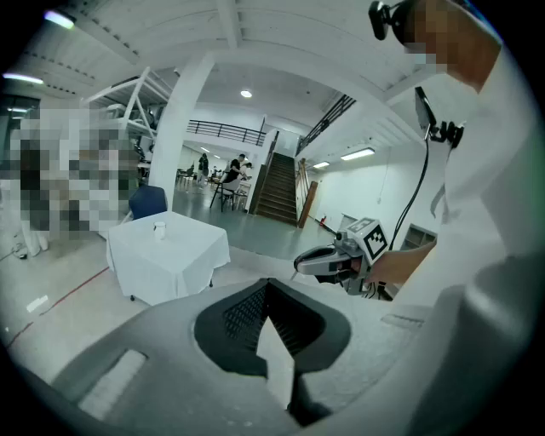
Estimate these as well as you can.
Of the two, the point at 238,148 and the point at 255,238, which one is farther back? point at 238,148
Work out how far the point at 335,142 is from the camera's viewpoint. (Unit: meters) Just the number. 3.19
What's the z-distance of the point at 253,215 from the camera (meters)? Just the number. 3.28
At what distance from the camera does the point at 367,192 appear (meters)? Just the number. 2.80
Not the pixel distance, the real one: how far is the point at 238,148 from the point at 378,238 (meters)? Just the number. 6.92
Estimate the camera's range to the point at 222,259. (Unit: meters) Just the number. 1.00
